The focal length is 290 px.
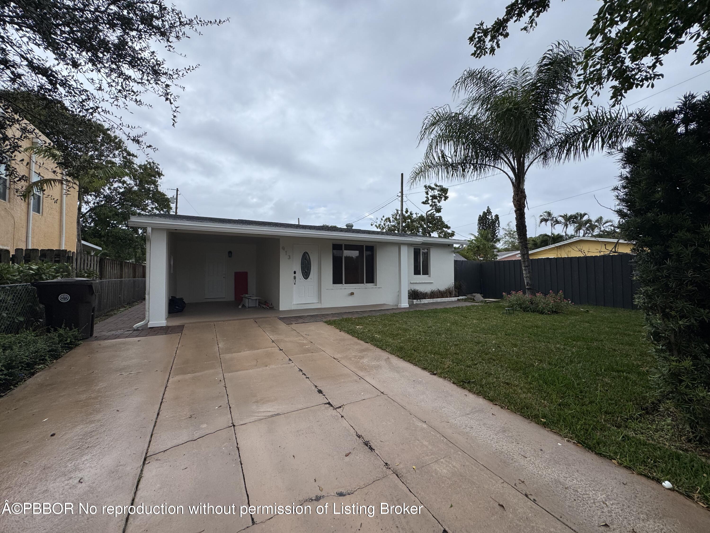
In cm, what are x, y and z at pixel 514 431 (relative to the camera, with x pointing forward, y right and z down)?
(242, 133, 138)

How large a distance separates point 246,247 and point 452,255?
892cm

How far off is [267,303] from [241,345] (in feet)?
17.1

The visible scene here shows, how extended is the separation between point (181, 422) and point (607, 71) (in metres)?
6.55

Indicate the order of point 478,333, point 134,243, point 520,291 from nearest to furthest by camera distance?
point 478,333
point 520,291
point 134,243

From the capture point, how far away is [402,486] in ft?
5.90

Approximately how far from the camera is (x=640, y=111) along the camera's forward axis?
2717mm

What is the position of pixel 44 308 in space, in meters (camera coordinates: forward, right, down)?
(5.09, -5.47, 0.73)

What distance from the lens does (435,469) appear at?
1954 mm

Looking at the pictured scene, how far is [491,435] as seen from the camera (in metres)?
2.36

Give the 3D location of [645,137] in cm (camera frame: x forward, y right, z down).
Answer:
(252, 253, -112)

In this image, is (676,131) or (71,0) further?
(71,0)

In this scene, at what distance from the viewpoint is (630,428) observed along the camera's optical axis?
7.82ft

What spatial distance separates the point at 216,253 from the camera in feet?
38.4

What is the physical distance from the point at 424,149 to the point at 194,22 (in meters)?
6.86

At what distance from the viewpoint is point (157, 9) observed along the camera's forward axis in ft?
15.9

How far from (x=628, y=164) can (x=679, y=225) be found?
2.55 feet

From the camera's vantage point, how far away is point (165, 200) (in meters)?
19.6

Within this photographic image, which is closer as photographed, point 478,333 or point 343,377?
point 343,377

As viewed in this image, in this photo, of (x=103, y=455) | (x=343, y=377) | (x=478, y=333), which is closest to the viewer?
(x=103, y=455)

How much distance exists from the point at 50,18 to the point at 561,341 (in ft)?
30.9

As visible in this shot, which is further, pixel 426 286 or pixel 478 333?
pixel 426 286

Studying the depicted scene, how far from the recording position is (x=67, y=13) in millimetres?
4215
